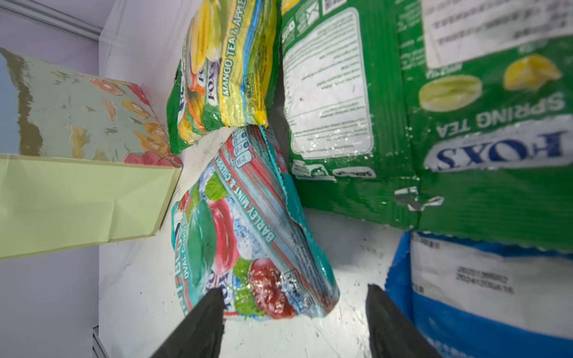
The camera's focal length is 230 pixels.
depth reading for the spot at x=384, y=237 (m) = 0.119
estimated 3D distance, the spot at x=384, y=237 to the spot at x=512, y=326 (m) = 0.053
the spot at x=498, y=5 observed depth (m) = 0.065
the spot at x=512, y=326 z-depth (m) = 0.073
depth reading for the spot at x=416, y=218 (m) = 0.093
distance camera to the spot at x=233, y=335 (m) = 0.207
